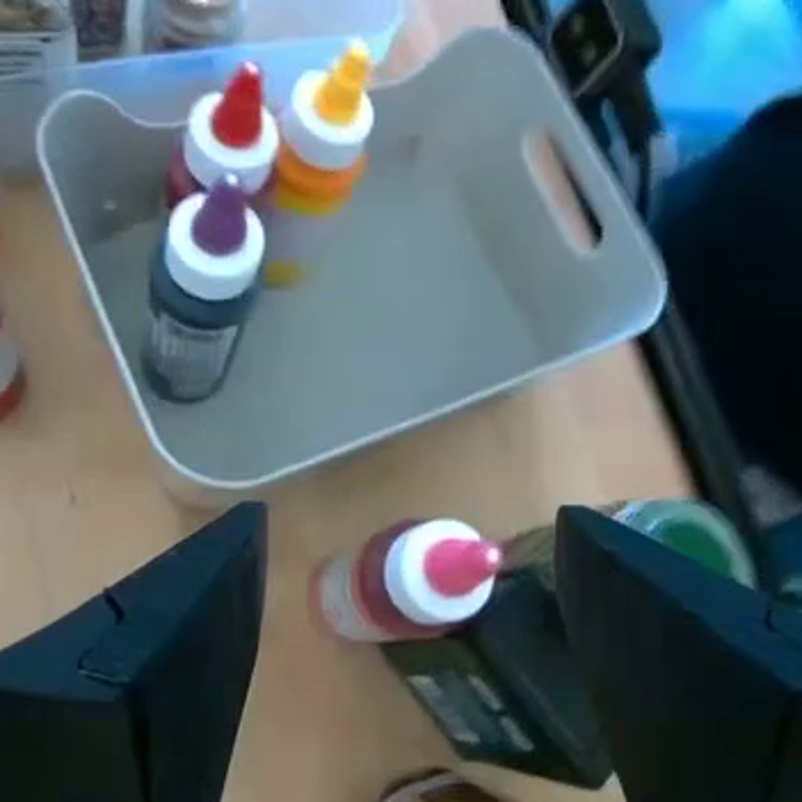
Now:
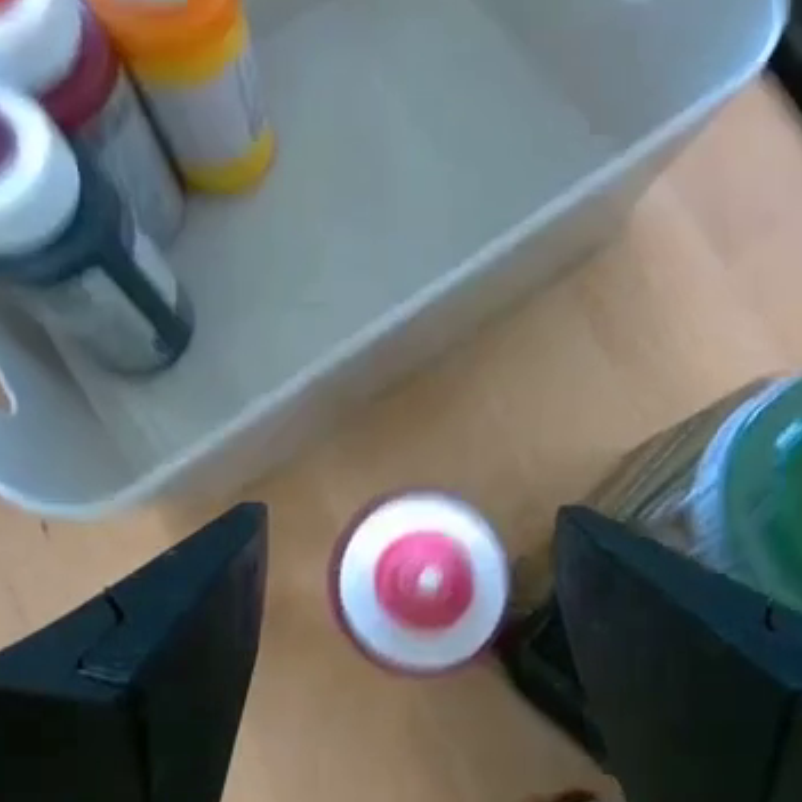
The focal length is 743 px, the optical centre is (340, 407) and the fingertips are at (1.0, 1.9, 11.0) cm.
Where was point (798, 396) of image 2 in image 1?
[656, 508]
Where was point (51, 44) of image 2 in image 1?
[259, 173]
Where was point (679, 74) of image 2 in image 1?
[594, 322]
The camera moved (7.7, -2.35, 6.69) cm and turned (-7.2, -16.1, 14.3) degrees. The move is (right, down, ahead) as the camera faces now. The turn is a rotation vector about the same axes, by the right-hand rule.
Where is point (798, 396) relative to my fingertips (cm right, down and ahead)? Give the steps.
In image 1: (656, 508)
Lens distortion: small
Corrected for the turn = (656, 508) rotated by (7.2, 16.1, -14.3) degrees = (948, 299)
Disparity in x = 948 - 798 = 150 px
Pixels from centre = 948 - 340 = 608 px
Depth = (focal length * move right - pixels from centre * move ahead) / disparity = (743 * 7.7 - 608 * 6.69) / 150 = (5721.1 - 4067.52) / 150 = 1653.58 / 150 = 11.0 cm
Right of the camera = (x - centre x) * depth / focal length = (798 - 340) * 11.0 / 743 = 6.8 cm
Down from the camera = (y - centre y) * depth / focal length = (396 - 407) * 11.0 / 743 = -0.2 cm
From the fingertips = (right, down, depth) - fingertips = (6.8, -0.2, 11.0) - (1.0, 1.9, 11.0) = (5.8, -2.1, 0.0) cm
If I closed now, would that point be between the fingertips? no
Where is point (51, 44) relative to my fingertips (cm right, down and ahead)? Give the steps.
In image 1: (259, 173)
Lens distortion: small
Corrected for the turn = (259, 173) rotated by (7.2, 16.1, -14.3) degrees = (398, 69)
Disparity in x = 398 - 51 = 347 px
Pixels from centre = 398 - 340 = 58 px
Depth = (focal length * move right - pixels from centre * move ahead) / disparity = (743 * 7.7 - 58 * 6.69) / 347 = (5721.1 - 388.02) / 347 = 5333.08 / 347 = 15.4 cm
Right of the camera = (x - centre x) * depth / focal length = (51 - 340) * 15.4 / 743 = -6.0 cm
Down from the camera = (y - centre y) * depth / focal length = (44 - 407) * 15.4 / 743 = -7.5 cm
From the fingertips = (right, down, depth) - fingertips = (-6.0, -7.5, 15.4) - (1.0, 1.9, 11.0) = (-7.0, -9.4, 4.4) cm
If I closed now, would that point be between the fingertips? no
